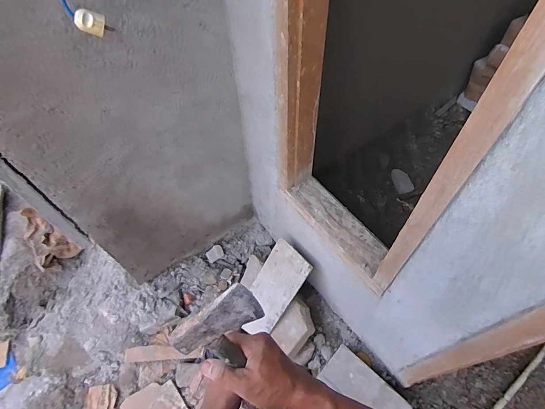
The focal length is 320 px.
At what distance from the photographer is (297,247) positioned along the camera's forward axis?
1262 mm

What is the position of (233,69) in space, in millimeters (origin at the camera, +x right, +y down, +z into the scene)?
(-107, -379, 917)

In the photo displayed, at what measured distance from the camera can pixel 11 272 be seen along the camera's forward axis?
5.036 feet

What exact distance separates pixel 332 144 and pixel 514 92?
1.378 meters

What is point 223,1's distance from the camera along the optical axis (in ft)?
2.542

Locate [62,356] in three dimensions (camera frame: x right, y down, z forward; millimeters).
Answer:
(-867, 629, 1391)

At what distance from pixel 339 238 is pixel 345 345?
1.760 feet

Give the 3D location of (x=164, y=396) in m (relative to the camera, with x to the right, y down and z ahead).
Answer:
(-0.409, 0.735, 1.265)

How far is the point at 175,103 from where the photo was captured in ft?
2.918

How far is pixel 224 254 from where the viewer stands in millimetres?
1512

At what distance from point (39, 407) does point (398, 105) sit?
2069 millimetres

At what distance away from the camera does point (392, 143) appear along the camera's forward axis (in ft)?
5.681

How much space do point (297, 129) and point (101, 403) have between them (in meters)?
1.266

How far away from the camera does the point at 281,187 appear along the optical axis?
1.091m

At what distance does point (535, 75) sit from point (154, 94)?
0.779 metres

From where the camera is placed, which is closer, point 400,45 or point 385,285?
point 385,285

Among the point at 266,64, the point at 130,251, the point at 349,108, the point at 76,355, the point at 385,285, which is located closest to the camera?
the point at 266,64

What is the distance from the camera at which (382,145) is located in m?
1.744

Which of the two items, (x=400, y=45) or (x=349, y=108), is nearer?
(x=400, y=45)

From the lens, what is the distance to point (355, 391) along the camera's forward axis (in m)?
1.113

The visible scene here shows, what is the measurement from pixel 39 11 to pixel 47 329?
52.93 inches

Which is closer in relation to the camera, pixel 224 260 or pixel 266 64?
pixel 266 64

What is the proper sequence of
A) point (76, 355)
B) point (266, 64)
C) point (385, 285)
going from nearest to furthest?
point (266, 64)
point (385, 285)
point (76, 355)
